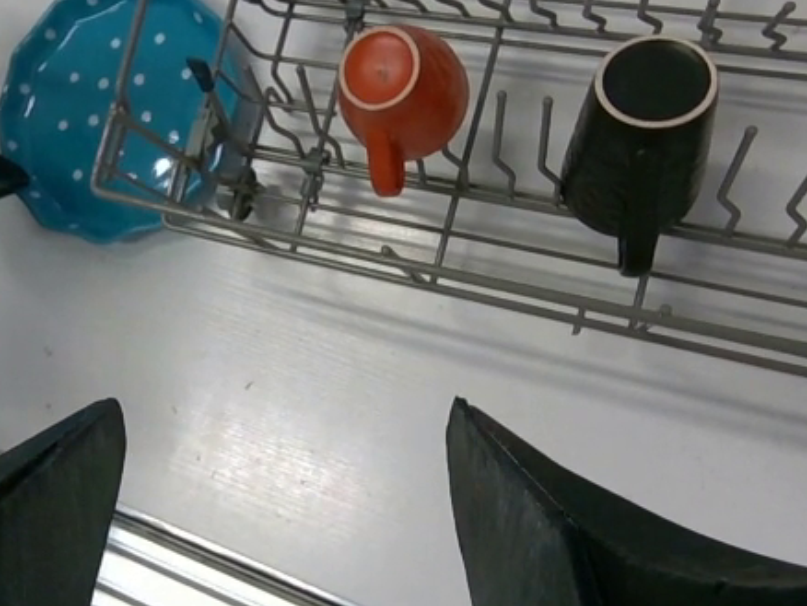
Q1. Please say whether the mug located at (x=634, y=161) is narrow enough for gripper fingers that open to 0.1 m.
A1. yes

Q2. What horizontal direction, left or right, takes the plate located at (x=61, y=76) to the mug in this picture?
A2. right

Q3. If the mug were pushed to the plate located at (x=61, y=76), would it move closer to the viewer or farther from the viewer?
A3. farther

